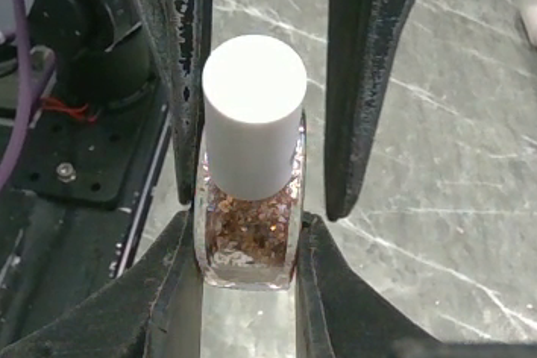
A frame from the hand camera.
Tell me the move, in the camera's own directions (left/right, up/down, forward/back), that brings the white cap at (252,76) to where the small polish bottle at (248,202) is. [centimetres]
left 0.2cm, then down 2.0cm, then forward 2.2cm
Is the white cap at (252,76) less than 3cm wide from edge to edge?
yep
